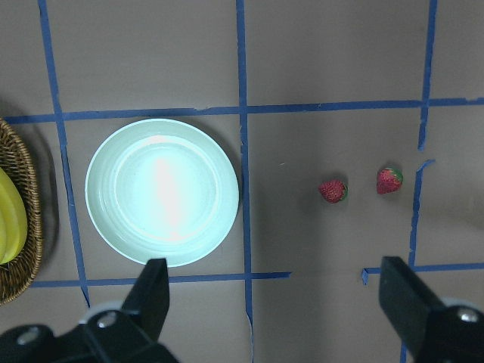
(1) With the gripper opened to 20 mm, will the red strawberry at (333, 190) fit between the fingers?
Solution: no
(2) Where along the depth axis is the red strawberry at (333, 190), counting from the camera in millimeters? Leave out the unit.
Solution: 455
